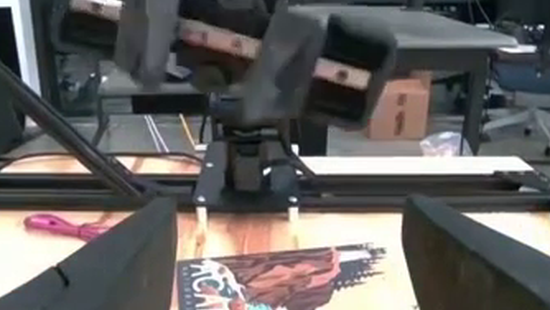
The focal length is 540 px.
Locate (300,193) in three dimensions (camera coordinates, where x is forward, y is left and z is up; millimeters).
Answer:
(648, -30, -45)

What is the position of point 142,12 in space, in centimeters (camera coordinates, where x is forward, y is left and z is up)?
(26.2, 6.7, 7.2)

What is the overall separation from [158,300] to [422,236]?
1.86 inches

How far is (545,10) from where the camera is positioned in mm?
2093

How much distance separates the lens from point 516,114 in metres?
3.406

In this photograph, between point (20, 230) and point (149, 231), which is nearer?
point (149, 231)

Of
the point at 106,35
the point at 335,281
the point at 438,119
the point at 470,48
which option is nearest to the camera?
the point at 106,35

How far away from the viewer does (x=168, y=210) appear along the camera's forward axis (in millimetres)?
99

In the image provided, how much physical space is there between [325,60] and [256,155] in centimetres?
35.0

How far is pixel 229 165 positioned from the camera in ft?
2.114

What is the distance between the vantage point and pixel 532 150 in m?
3.174

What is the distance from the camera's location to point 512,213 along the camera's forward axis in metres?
0.632

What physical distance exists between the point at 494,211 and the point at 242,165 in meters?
0.297

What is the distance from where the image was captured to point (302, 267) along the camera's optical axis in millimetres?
515

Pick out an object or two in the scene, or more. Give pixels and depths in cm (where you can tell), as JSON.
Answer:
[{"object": "pink cable", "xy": [65, 225]}, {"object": "book", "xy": [275, 299], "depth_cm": 46.8}]

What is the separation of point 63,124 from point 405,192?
41.4 centimetres

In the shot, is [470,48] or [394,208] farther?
[470,48]

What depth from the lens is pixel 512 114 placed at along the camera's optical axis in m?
3.421
